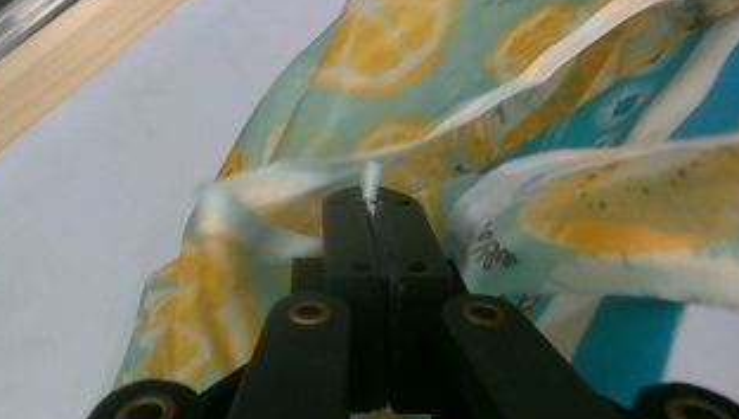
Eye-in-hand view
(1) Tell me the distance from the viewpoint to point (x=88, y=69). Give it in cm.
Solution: ~35.2 centimeters
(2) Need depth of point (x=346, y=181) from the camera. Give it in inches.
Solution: ~4.9 inches
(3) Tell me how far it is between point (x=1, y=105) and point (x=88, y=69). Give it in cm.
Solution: ~6.5 centimeters
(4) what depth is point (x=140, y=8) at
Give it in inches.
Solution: ~14.8 inches
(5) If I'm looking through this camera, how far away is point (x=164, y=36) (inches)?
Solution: ~14.4 inches
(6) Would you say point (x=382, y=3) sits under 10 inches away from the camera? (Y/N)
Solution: Y
